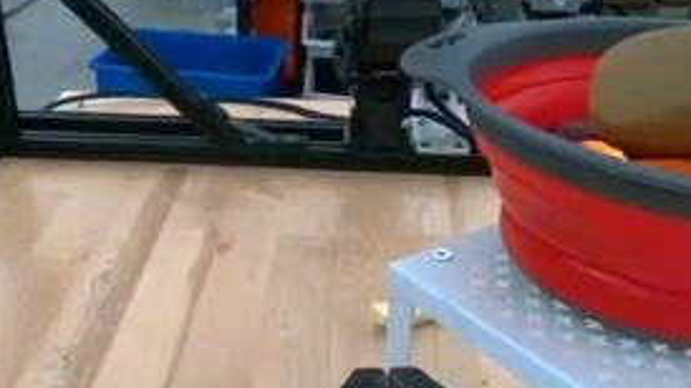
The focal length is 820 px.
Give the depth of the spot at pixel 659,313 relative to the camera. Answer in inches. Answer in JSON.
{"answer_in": 11.3}

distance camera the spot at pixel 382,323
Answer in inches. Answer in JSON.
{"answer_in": 21.3}

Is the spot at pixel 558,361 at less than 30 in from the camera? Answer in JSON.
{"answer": true}

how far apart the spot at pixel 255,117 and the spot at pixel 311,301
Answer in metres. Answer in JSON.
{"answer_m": 0.348}

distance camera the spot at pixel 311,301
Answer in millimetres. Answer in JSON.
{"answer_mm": 567}

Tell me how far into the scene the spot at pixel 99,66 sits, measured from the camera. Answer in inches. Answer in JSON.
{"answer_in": 97.2}

